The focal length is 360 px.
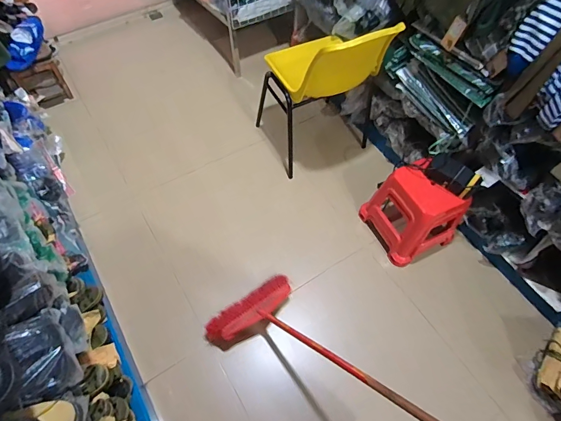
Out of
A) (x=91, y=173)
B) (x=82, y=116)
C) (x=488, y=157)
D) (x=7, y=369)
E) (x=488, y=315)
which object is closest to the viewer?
(x=7, y=369)

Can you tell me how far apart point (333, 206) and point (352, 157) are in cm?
35.6

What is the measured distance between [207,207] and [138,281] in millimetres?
454

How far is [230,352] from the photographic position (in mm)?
1380

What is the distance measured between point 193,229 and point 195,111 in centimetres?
82.2

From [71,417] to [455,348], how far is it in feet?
4.357

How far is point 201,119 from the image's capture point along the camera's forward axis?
2.066 meters

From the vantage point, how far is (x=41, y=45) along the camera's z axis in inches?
72.78

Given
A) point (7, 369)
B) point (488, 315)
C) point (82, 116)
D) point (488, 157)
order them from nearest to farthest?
point (7, 369)
point (488, 157)
point (488, 315)
point (82, 116)

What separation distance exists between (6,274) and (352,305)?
122.2cm

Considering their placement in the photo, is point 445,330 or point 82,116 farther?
point 82,116

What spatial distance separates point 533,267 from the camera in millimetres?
1487

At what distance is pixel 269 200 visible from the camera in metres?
1.798

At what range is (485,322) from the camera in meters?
1.510

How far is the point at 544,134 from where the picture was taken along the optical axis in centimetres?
118.5

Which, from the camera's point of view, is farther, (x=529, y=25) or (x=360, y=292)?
(x=360, y=292)

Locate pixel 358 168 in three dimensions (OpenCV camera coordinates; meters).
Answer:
(0.422, -0.227, 1.946)

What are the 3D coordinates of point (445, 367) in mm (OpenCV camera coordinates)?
(655, 622, 1427)

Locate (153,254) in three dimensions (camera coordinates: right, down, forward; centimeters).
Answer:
(-57.0, 19.8, 161.3)

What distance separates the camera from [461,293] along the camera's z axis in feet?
5.163

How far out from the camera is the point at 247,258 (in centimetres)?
163.0

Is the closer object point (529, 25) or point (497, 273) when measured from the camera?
point (529, 25)

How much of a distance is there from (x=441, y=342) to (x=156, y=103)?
1972mm
